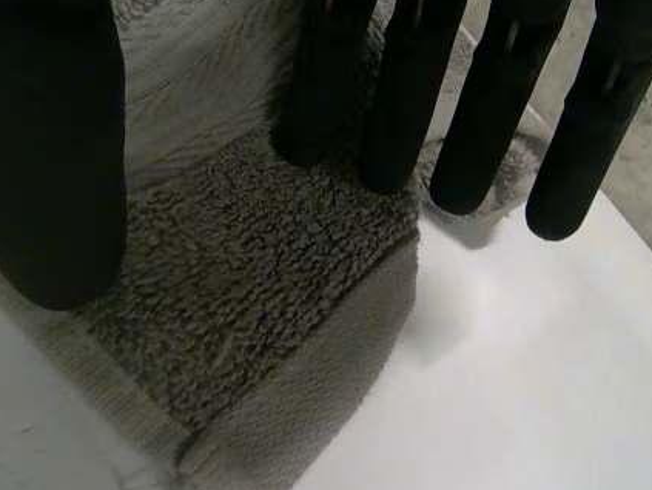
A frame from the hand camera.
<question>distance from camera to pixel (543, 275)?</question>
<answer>29.5cm.</answer>
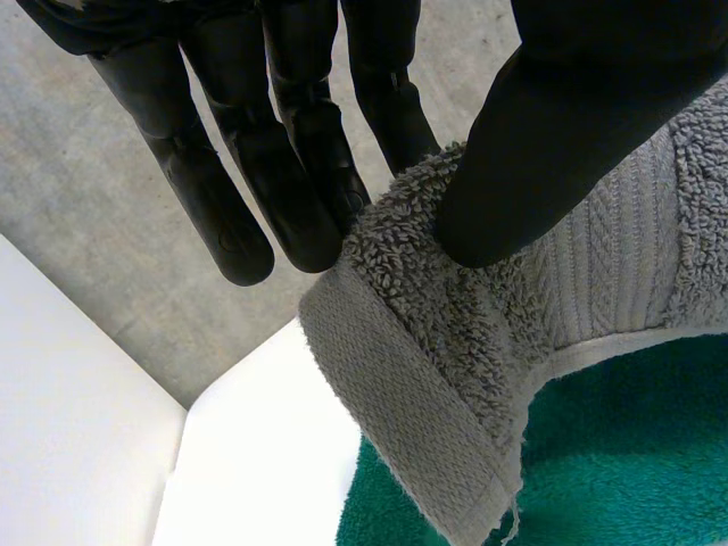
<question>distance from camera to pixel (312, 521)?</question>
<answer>29.0cm.</answer>
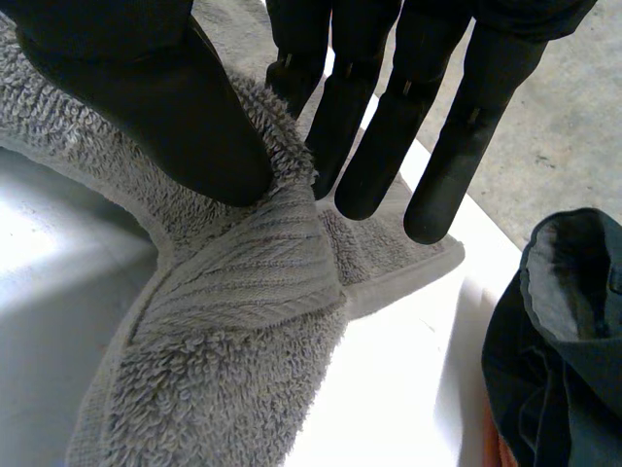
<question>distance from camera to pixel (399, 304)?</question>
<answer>25.5cm.</answer>
